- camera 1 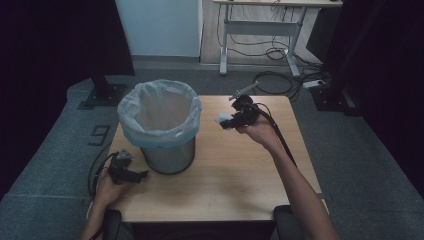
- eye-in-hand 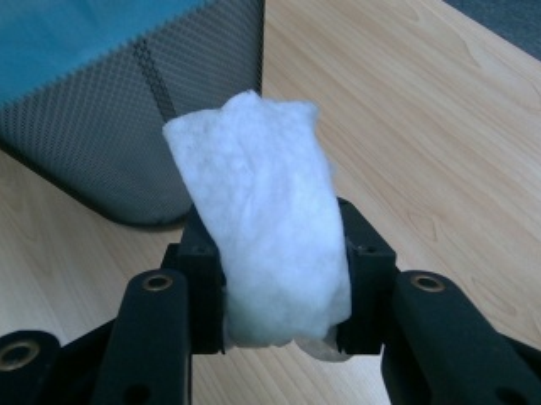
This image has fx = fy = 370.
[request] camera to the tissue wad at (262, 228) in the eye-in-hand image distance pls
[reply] 8 cm.
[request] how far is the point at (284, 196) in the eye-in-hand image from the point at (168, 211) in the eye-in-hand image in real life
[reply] 23 cm.
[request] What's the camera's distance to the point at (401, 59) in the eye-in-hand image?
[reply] 40 cm.
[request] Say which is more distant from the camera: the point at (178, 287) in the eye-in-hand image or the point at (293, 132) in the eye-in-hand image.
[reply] The point at (293, 132) in the eye-in-hand image.
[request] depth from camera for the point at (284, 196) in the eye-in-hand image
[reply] 8 cm.
